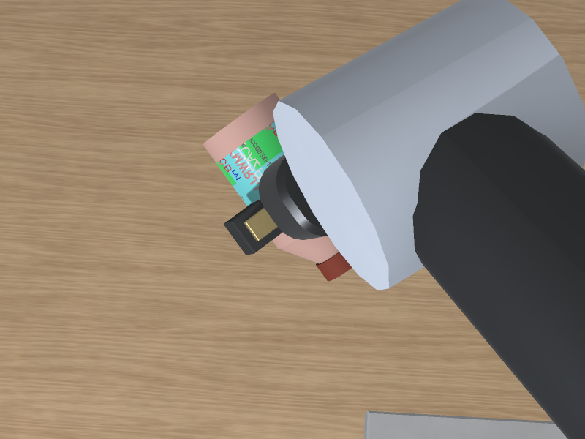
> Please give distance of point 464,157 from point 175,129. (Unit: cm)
138.5
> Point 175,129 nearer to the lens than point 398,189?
No
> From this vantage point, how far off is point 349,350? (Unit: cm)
156.6
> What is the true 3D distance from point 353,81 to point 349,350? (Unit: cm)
124.0
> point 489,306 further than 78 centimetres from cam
No
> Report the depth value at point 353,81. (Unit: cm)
35.9
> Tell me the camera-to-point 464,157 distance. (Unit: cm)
33.5
